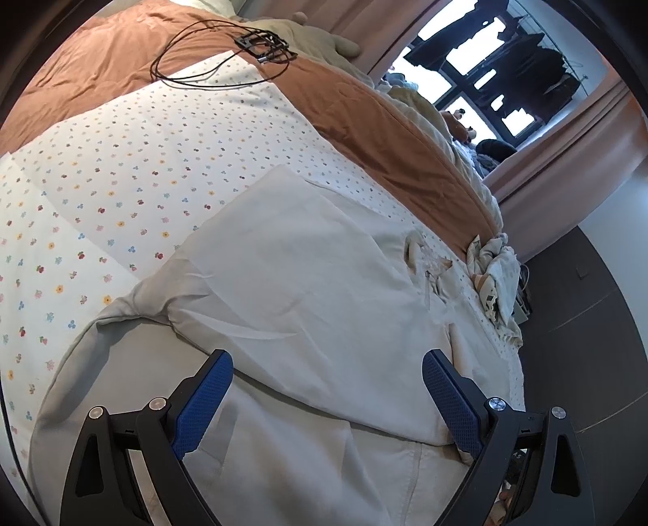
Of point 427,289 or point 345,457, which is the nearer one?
point 345,457

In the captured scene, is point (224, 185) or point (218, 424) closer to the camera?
point (218, 424)

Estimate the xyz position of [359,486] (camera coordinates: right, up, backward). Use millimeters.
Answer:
(29, -176, -157)

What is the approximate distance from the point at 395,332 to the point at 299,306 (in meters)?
0.14

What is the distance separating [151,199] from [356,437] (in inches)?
12.02

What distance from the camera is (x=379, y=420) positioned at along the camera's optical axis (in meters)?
0.22

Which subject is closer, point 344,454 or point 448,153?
point 344,454

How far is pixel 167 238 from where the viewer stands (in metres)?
0.19

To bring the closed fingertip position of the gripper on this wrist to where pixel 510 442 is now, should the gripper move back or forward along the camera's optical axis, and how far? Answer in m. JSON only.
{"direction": "back", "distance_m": 0.085}

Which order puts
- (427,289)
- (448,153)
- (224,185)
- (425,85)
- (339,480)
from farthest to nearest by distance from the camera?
(425,85)
(448,153)
(427,289)
(224,185)
(339,480)

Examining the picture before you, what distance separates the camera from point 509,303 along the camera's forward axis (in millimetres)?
620

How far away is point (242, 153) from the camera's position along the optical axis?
1.066ft

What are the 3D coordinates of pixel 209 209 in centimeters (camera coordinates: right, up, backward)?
(-12.4, 7.6, -24.1)

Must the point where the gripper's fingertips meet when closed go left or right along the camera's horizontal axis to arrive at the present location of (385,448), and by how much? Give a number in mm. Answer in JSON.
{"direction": "right", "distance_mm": 60}

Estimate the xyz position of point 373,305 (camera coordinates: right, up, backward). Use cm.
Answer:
(6.0, -3.1, -30.3)

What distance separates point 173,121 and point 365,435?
47.9 cm

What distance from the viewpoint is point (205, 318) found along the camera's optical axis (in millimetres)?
162

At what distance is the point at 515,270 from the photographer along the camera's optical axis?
2.238ft

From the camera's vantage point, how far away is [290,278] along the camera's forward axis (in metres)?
0.24

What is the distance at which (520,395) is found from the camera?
1.658 feet

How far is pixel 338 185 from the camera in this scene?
0.43 metres

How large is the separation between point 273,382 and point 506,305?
69.8cm

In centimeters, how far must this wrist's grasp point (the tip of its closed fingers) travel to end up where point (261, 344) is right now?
7.3

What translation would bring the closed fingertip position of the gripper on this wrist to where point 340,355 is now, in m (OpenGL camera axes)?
(0.016, -0.039, -0.108)

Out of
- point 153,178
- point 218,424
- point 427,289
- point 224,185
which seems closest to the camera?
point 218,424

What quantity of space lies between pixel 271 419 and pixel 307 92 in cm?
60.3

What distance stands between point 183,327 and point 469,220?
31.04 inches
